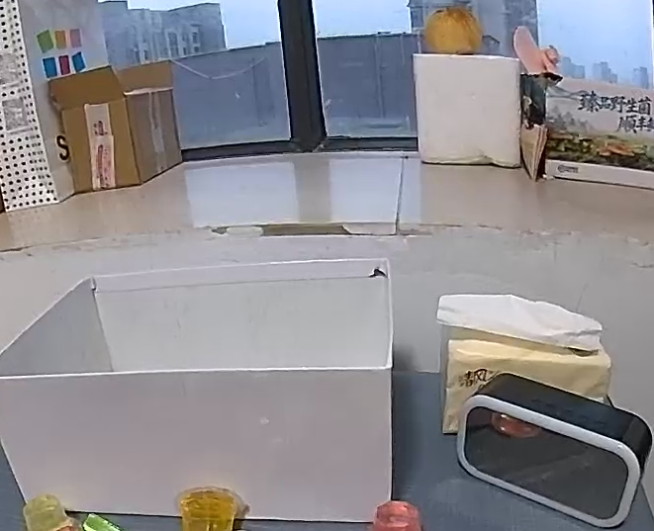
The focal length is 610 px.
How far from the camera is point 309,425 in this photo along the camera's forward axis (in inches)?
14.09

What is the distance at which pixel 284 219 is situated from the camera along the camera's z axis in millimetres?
657

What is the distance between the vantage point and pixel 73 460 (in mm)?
382

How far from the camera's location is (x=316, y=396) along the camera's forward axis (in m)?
0.350

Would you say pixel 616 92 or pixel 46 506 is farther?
pixel 616 92

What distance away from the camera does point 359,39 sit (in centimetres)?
110.5

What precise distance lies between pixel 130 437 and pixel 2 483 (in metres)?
0.169

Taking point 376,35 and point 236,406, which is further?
point 376,35

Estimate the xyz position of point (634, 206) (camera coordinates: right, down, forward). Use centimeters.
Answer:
(39.5, -10.0, 72.3)

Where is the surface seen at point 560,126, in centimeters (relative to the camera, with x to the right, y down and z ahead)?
(33.5, -22.0, 83.3)

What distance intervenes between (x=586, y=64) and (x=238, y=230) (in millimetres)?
801

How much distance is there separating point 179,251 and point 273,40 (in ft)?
2.093

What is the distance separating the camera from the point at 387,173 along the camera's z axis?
895mm

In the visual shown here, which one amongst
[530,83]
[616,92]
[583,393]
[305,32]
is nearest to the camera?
[583,393]

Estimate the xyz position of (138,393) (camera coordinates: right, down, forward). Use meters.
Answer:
(-0.117, 0.076, 0.358)

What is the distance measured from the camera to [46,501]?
369mm

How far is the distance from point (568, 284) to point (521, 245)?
0.211 ft

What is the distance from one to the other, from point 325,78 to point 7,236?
64.8 centimetres

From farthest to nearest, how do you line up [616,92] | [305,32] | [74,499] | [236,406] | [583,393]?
1. [305,32]
2. [616,92]
3. [583,393]
4. [74,499]
5. [236,406]

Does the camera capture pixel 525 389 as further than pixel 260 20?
No

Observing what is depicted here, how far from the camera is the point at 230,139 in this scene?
1.194 m

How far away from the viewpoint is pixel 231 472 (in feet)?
1.228

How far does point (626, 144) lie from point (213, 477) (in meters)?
0.764
